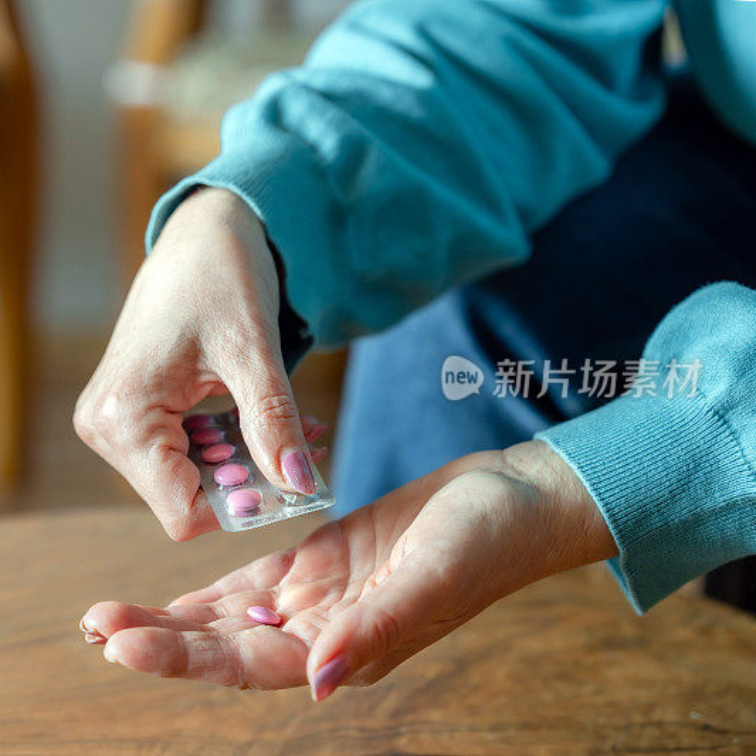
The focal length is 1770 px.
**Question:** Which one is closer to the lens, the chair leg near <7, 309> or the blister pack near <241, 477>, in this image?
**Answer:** The blister pack

